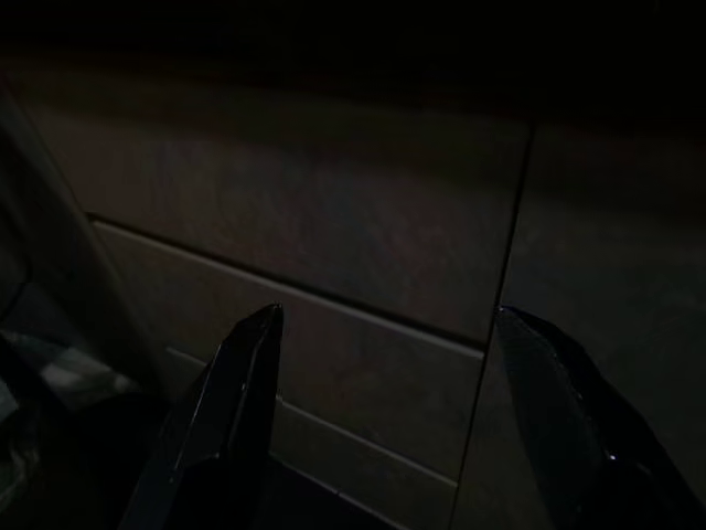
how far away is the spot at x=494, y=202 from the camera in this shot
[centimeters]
Approximately 26.9 cm.
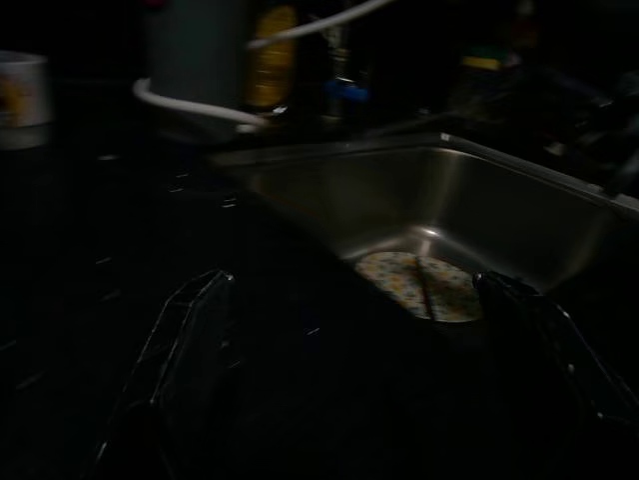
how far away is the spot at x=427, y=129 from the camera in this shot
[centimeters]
Approximately 78.2 cm.
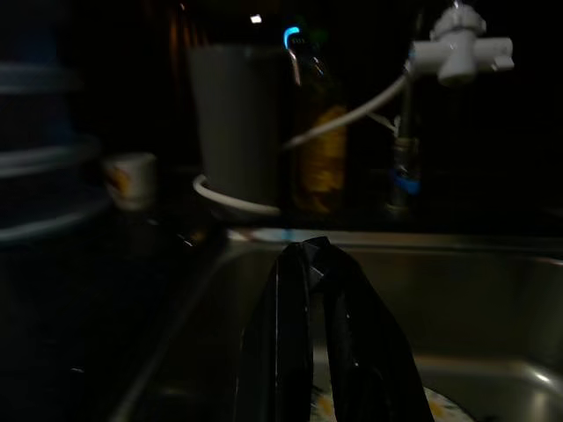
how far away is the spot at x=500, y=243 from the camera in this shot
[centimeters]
Approximately 47.7 cm.
